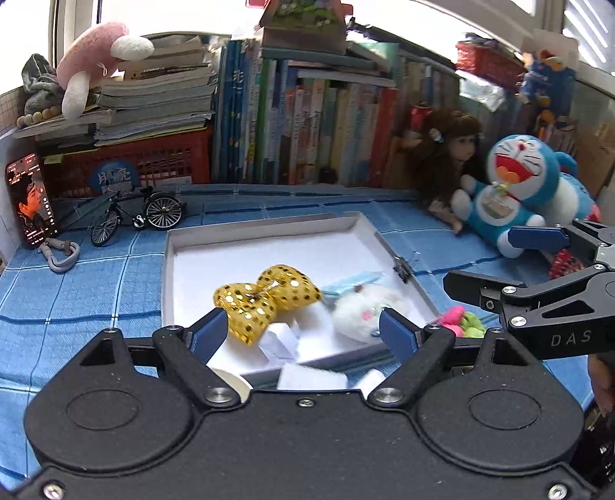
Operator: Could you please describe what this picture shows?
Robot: A black gripper reaches towards a shallow white tray of small items on a table with a blue cloth, with books and soft toys behind it.
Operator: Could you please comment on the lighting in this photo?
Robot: Bright daylight, overexposed at the top
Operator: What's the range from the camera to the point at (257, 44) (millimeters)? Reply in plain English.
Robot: That's 388 millimeters.
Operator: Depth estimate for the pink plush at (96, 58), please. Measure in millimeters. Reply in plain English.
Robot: Roughly 295 millimeters.
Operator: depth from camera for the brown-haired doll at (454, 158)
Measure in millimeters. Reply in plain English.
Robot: It's about 516 millimeters away.
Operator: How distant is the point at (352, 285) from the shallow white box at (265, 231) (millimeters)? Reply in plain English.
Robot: About 160 millimeters, straight-line.
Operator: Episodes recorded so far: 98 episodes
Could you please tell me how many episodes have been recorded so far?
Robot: So far, 98 episodes have been recorded.
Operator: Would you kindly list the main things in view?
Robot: Tray, polka-dot bow, books, plush toys, doll, model bicycle, gripper
